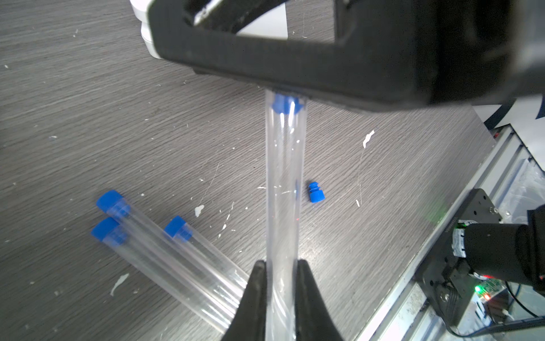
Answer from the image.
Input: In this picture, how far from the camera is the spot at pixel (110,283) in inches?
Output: 5.8 inches
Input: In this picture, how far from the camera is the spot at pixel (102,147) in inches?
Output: 6.6 inches
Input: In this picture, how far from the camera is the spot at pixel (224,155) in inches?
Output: 7.9 inches
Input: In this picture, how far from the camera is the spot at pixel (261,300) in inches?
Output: 2.7 inches
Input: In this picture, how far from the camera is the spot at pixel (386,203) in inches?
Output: 10.1 inches
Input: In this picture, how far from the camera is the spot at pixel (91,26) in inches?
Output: 7.4 inches
